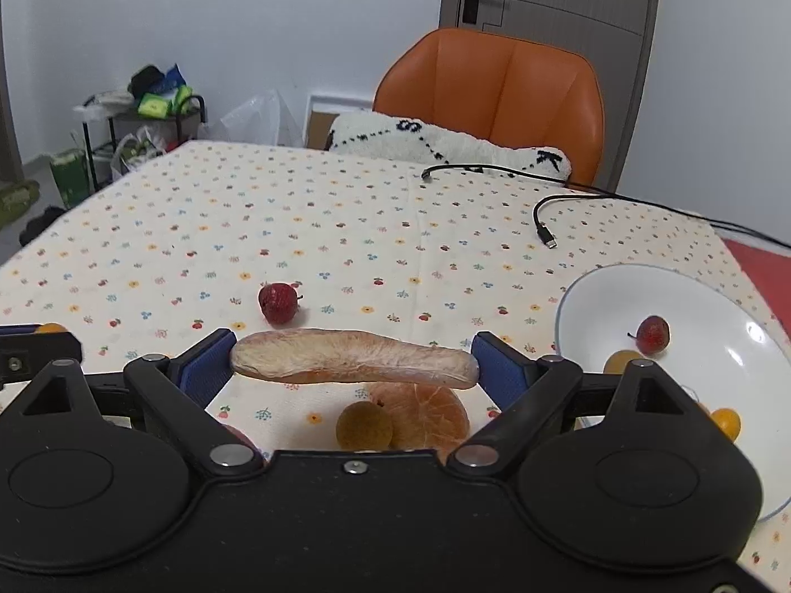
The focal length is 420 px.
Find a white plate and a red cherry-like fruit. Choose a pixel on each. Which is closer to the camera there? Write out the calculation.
White plate: at (705, 359), depth ≈ 20.4 cm
Red cherry-like fruit: at (279, 298), depth ≈ 23.5 cm
Comparison: 20.4 < 23.5
Answer: white plate
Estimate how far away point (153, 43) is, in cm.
164.0
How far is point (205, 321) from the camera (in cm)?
23.8
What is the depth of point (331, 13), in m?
1.472
